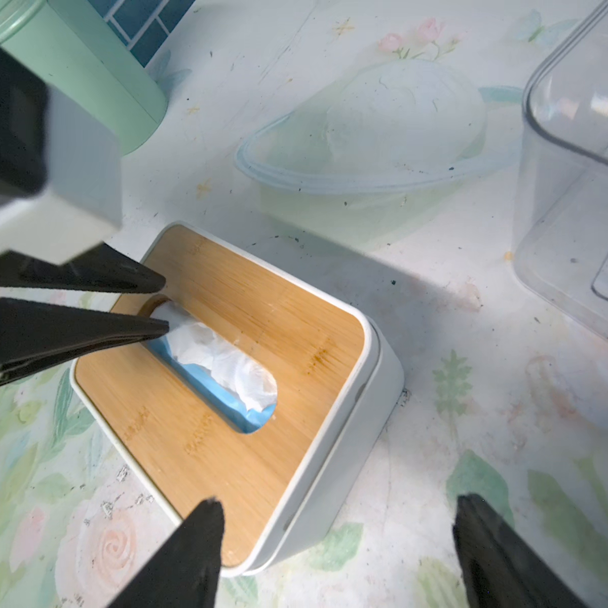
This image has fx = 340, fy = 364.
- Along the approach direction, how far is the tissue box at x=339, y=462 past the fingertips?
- approximately 2.2 inches
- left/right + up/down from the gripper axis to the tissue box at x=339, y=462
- right by 0.1 inches and down by 1.8 inches
